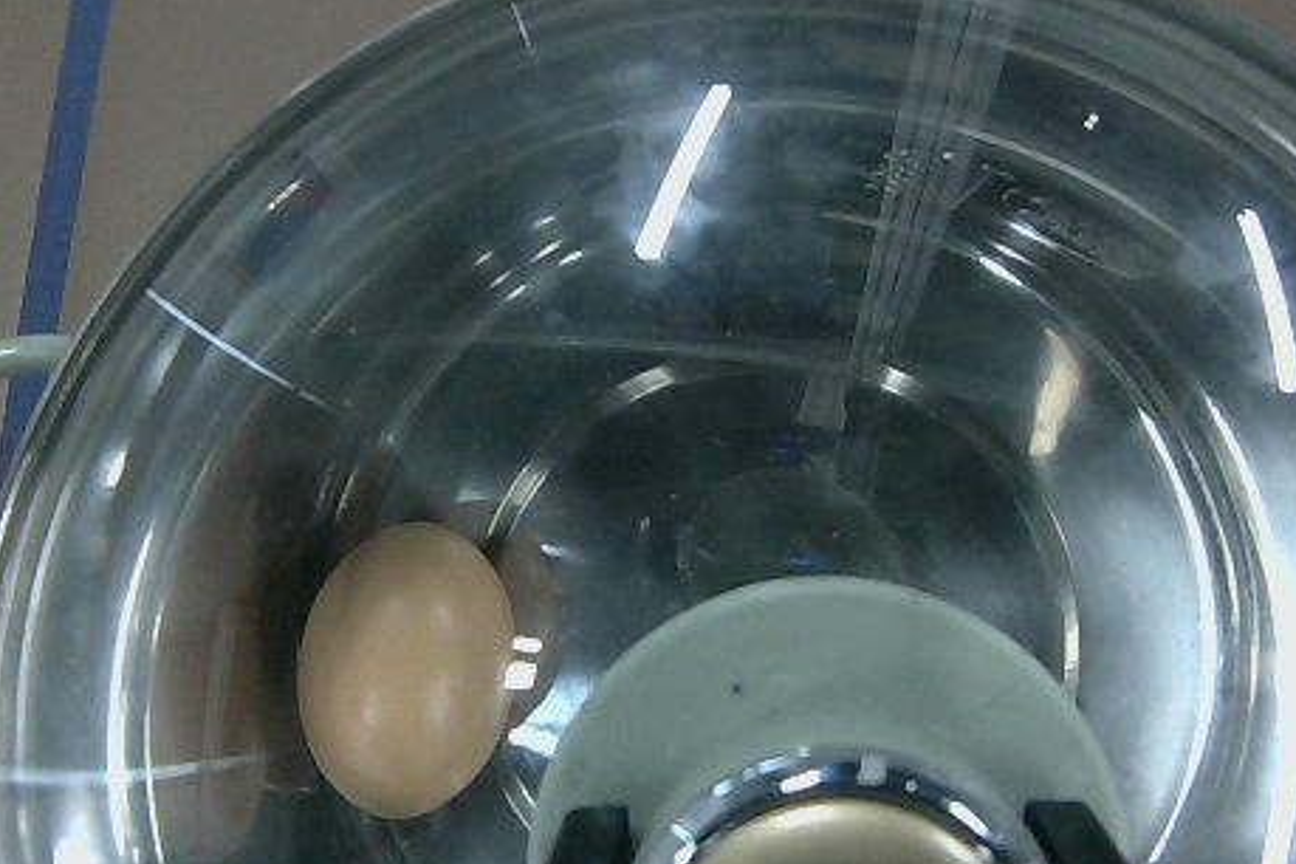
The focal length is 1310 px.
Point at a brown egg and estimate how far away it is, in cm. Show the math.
Pixel: (410, 628)
Endpoints: (393, 817), (414, 525)
Span in the image = √((414 − 393)² + (817 − 525)²) = 293 px
Real span ≈ 5.7 cm
Distance = focal length × real span ÷ span in the image = 1310 × 5.7 ÷ 293 = 25.5 cm
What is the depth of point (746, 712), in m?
0.15
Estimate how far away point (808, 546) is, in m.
0.29
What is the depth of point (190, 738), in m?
0.22
